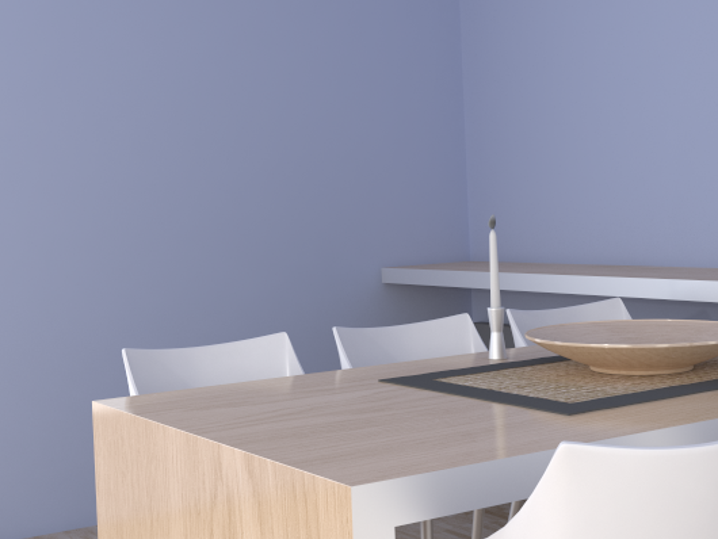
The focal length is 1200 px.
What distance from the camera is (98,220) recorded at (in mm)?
4271

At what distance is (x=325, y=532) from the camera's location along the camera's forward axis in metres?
1.72

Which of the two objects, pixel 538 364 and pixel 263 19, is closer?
pixel 538 364

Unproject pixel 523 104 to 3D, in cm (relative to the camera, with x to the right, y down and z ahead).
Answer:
(66, -66, 482)

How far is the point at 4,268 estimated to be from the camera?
409 centimetres

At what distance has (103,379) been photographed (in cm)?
430

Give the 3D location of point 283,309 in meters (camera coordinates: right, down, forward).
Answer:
(-0.29, 0.16, 4.69)

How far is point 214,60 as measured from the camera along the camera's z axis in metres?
4.50

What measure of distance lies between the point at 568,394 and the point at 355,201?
2.61 meters

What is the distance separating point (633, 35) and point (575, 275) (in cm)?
96

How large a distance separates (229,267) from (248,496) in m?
2.69

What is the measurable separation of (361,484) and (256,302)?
9.81 feet

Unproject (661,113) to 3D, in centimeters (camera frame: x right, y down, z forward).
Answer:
(106, -55, 422)

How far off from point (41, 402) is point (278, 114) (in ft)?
4.64

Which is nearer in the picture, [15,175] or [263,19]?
[15,175]

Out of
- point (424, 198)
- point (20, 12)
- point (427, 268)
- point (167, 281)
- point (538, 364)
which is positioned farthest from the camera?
point (424, 198)

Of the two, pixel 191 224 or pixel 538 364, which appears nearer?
pixel 538 364

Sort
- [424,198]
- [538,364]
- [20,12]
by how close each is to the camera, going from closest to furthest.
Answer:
[538,364] < [20,12] < [424,198]

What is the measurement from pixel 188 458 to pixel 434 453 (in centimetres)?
48

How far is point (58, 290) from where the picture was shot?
420 centimetres

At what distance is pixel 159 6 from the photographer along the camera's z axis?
172 inches

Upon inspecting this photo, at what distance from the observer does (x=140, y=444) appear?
2285 millimetres

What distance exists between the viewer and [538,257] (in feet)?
15.8
